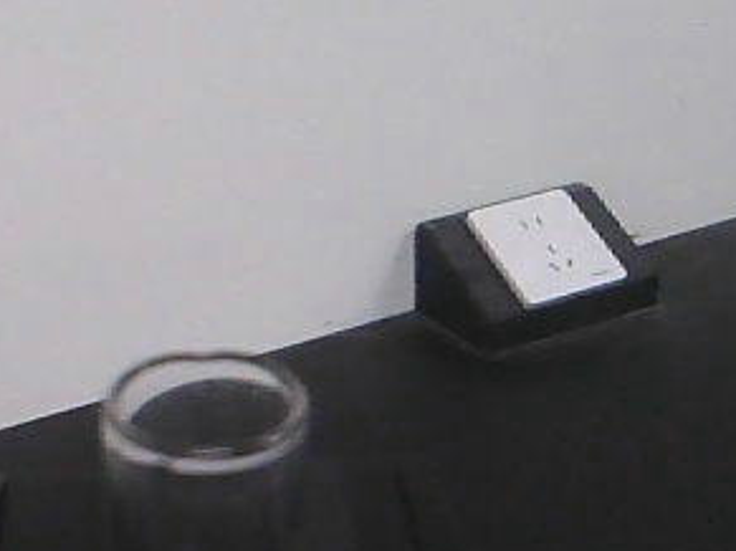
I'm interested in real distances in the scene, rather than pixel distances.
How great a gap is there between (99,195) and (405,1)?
0.801ft

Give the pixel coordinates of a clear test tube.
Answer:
(203, 456)

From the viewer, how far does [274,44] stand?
792 millimetres

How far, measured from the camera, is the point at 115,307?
793 mm

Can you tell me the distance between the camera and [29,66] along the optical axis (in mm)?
710

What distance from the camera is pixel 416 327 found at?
900 millimetres

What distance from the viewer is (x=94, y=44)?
728 mm

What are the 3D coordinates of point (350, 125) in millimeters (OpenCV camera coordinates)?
(-12, -101, 844)

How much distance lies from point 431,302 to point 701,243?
0.245m

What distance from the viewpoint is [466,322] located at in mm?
872

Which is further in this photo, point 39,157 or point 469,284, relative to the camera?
point 469,284

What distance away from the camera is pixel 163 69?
0.757 metres

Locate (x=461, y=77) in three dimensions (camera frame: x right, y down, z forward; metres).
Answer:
(0.064, -0.138, 0.880)

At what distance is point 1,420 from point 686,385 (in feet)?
1.416

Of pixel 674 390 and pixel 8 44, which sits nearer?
pixel 8 44

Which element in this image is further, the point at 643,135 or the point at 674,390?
the point at 643,135

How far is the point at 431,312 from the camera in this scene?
906mm

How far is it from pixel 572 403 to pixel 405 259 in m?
0.173
